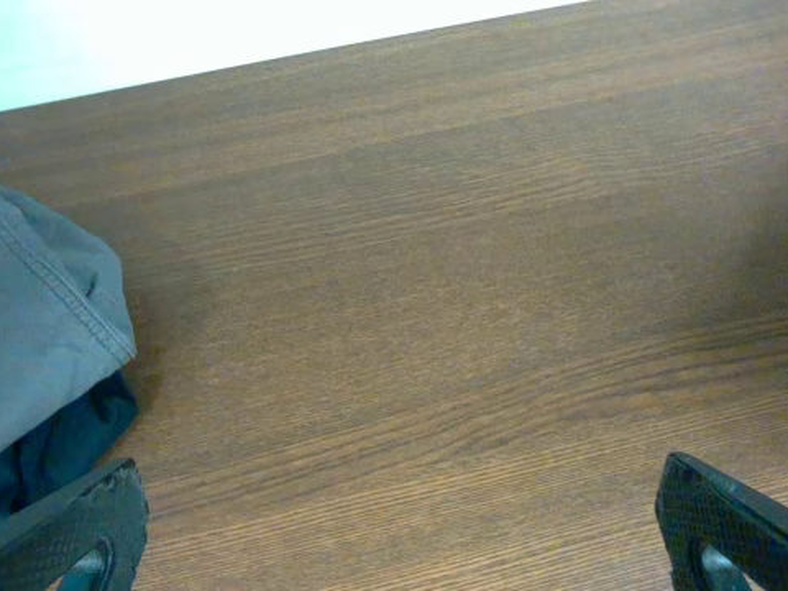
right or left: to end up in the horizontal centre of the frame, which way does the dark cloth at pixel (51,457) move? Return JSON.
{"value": "right"}
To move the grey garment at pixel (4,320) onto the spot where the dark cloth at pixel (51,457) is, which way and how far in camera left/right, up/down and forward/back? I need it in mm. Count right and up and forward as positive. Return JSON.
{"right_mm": 22, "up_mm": -79, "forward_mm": 8}
